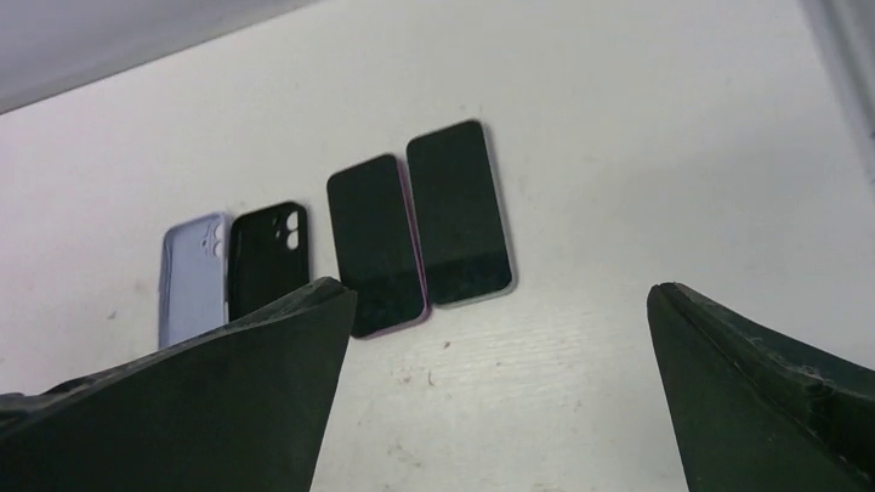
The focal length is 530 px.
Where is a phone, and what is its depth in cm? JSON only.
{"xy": [467, 266], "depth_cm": 40.6}
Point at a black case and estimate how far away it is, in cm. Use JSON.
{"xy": [267, 266], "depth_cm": 46.0}
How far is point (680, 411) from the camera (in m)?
0.122
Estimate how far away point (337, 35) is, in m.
0.515
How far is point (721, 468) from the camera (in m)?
0.100
